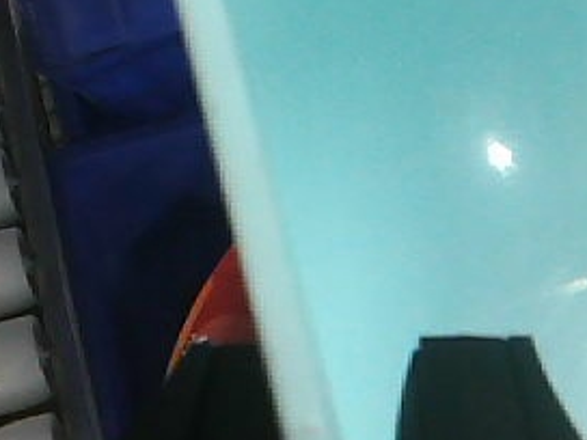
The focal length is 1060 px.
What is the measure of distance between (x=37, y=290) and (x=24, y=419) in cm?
5.0

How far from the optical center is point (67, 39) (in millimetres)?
446

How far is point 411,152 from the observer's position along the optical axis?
20.8 centimetres

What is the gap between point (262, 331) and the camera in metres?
0.099

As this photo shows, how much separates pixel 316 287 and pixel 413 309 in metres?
0.019

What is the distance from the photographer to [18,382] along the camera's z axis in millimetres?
381

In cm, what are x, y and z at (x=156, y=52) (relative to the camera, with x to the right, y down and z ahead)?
(-6.3, -7.6, 48.5)

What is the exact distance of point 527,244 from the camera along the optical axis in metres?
0.203

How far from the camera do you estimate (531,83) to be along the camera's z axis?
0.681 feet

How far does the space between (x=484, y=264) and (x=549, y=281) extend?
0.041 ft

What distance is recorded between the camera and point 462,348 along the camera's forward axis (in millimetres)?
105

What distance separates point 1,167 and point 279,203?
238 mm

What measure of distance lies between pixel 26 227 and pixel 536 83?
25.8cm

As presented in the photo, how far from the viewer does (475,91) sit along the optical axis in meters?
0.208

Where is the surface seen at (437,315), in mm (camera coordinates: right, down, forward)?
(27, 18, 202)

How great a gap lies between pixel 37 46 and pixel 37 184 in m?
0.069

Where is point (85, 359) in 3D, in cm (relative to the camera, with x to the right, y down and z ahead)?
(-7.5, 5.0, 39.8)

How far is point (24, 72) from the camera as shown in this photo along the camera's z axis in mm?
453
